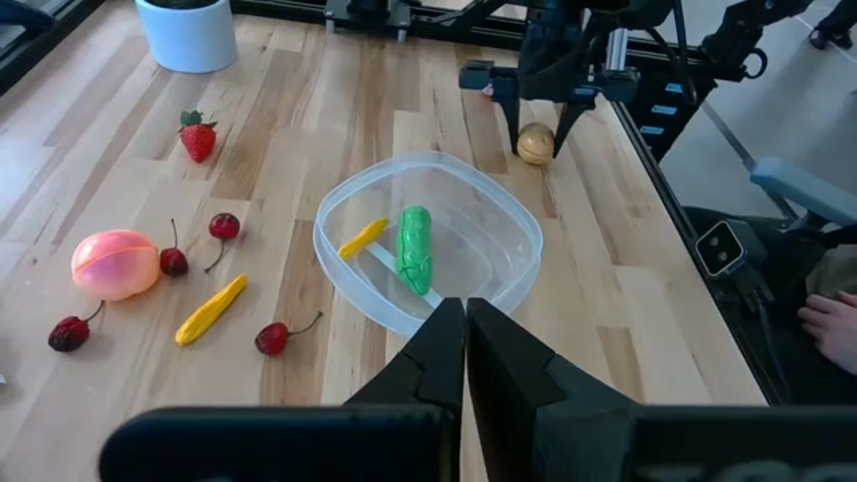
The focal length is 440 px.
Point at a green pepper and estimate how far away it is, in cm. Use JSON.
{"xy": [415, 218], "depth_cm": 39.2}
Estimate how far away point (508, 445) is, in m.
0.070
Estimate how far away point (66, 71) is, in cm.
49.2
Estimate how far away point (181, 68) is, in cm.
52.1
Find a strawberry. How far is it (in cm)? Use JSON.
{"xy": [197, 133], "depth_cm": 42.1}
